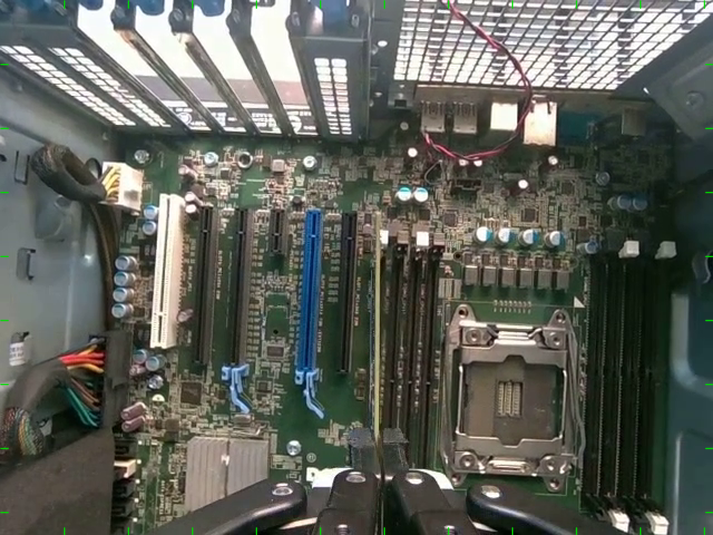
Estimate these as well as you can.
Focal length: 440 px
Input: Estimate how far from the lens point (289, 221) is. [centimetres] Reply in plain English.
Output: Looks like 25.8 cm.
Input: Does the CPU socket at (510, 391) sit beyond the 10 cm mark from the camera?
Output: yep
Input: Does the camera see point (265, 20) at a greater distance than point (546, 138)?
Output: nope
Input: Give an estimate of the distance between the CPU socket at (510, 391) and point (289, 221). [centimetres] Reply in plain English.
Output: Just about 16.1 cm.
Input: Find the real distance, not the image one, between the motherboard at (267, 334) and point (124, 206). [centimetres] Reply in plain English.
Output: roughly 10.8 cm
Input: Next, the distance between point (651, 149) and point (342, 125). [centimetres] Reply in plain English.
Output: Around 18.3 cm, point to point.
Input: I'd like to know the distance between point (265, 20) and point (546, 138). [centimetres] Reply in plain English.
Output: My estimate is 15.2 cm.
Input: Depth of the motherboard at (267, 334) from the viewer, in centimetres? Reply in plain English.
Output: Looks like 25.6 cm.
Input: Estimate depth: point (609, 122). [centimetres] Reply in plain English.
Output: I'd say 24.5 cm.
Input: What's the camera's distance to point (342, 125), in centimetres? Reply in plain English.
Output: Point (342, 125) sits about 23.2 cm away.
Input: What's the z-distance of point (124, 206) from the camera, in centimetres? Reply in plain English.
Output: 24.4 cm.
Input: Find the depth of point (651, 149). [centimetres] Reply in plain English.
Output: About 25.6 cm from the camera.
